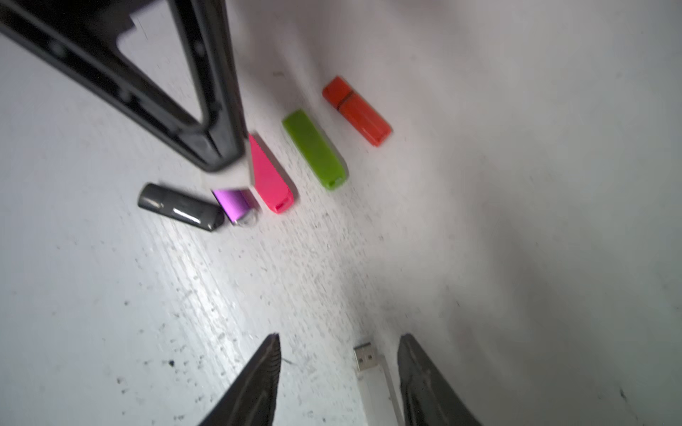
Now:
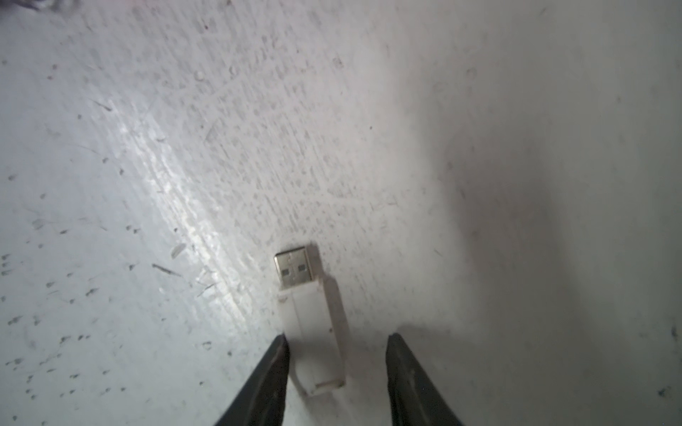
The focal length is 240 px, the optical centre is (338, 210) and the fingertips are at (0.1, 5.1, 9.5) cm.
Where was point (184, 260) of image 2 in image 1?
[299, 354]
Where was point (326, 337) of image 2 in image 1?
[386, 404]
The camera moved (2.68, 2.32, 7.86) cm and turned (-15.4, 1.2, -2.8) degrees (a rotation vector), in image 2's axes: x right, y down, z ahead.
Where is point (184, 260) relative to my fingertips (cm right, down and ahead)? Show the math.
Same point in image 1: (299, 354)
Lens distortion: small
With the camera's turn undone = (299, 354) rotated by (15.4, -1.2, 2.8) degrees = (294, 275)
Parallax in x = 294 − 184 = 110 px
Pixels from centre = 294 − 338 = -44 px
Depth = (focal length × move right − pixels from centre × move ahead) / parallax = (240 × 2.68 − (-44) × 7.86) / 110 = (643.2 − (-345.84)) / 110 = 989.04 / 110 = 9.0 cm
Right of the camera ≈ -5.8 cm
Down from the camera ≈ 1.7 cm
From the fingertips = (right, down, depth) − fingertips = (-5.8, 1.7, 9.0) − (0.1, 5.1, 9.5) = (-5.9, -3.4, -0.5) cm
Would the fingertips close on that exact spot? no
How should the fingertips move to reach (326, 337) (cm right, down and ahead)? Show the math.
Same point in image 1: (386, 404)
Lens distortion: small
With the camera's turn undone = (386, 404) rotated by (15.4, -1.2, 2.8) degrees = (367, 316)
Parallax in x = 367 − 326 = 41 px
Pixels from centre = 367 − 338 = 29 px
Depth = (focal length × move right − pixels from centre × move ahead) / parallax = (240 × 2.68 − 29 × 7.86) / 41 = (643.2 − 227.94) / 41 = 415.26 / 41 = 10.1 cm
Right of the camera ≈ -0.5 cm
Down from the camera ≈ 5.0 cm
From the fingertips = (right, down, depth) − fingertips = (-0.5, 5.0, 10.1) − (0.1, 5.1, 9.5) = (-0.6, -0.1, 0.6) cm
Would the fingertips close on that exact spot? maybe
